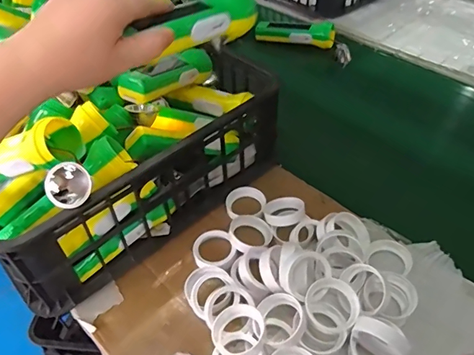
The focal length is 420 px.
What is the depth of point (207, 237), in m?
0.519
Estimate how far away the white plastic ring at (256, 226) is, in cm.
53.0
